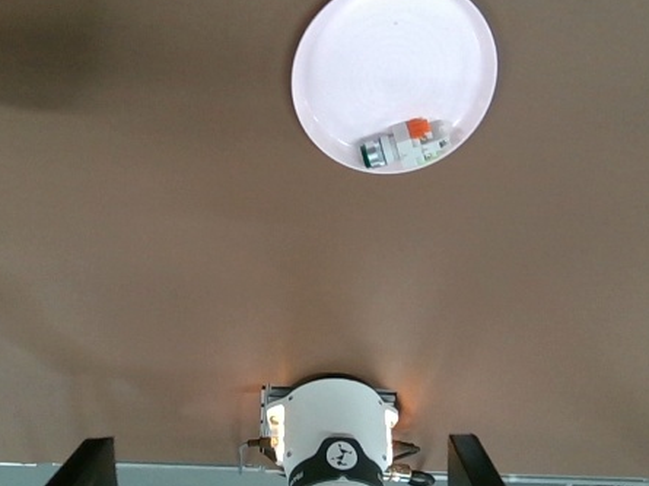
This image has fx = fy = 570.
- Tell me the horizontal and vertical moves to align the end effector with the pink plate seen at (394, 48). I need it in m.
- Right by 0.081 meters; up by 0.190 meters
- find the forward offset of the pink plate seen at (394, 48) from the fingertips along the tool axis
I need it in m.
- 0.362 meters
